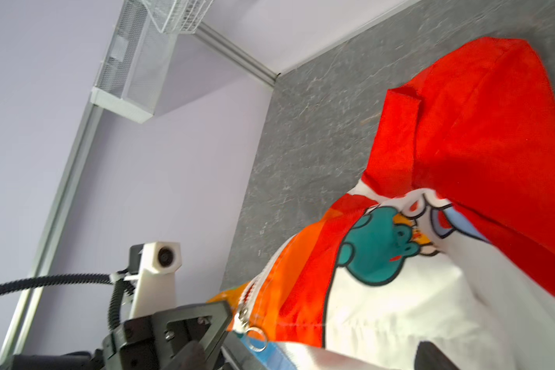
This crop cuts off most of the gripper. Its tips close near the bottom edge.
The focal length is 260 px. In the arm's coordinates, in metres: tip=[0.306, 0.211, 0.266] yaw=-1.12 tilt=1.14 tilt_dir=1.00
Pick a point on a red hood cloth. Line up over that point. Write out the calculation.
Red hood cloth: at (469, 138)
Going straight down, the gripper lands at: (507, 339)
Error right in the image ≈ 0.023 m (measured in the arm's xy plane; from this camera angle, the point appears left of the landing spot)
Error up in the image ≈ 0.194 m
Image right, in the arm's axes = (cos(yaw), sin(yaw)) = (cos(-1.12), sin(-1.12)) = (0.436, -0.900)
Image up, in the arm's axes = (-sin(yaw), cos(yaw)) = (0.900, 0.436)
Move = error right · image right + error up · image up = 0.023 · (0.436, -0.900) + 0.194 · (0.900, 0.436) = (0.185, 0.064) m
New position = tip + move = (0.306, 0.211) + (0.185, 0.064) = (0.491, 0.275) m
Length of the move = √(0.185² + 0.064²) = 0.196 m
Already lined up (within 0.02 m)? 0.196 ≥ 0.02, so no
